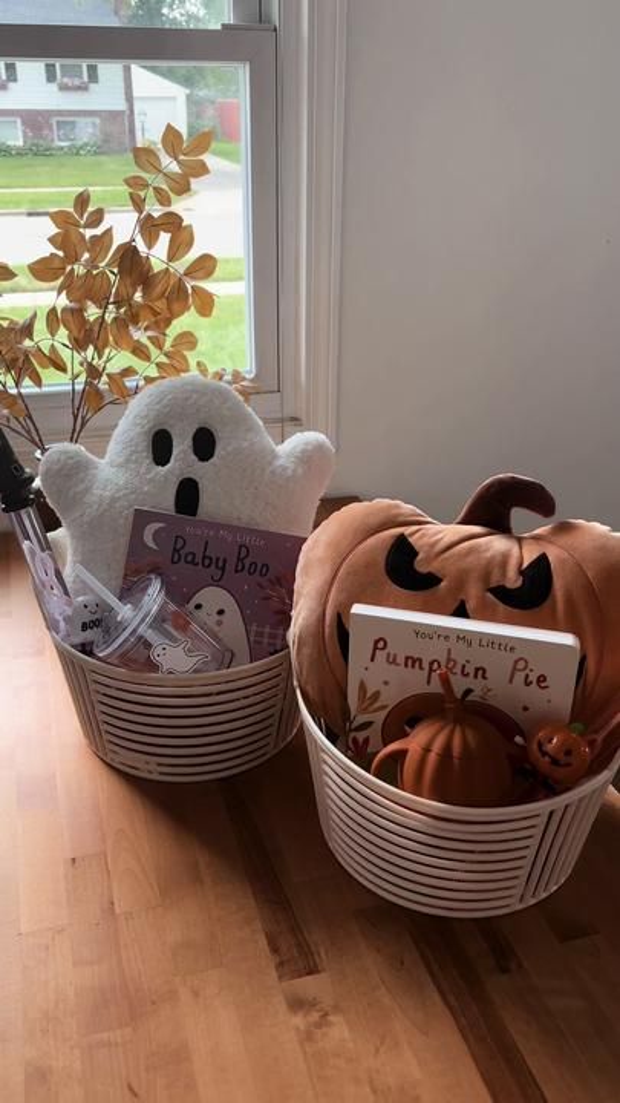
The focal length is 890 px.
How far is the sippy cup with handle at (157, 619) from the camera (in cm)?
73.4
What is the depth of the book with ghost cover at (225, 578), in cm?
75.5
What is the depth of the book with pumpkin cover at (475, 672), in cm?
61.4
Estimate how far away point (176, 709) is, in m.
0.757
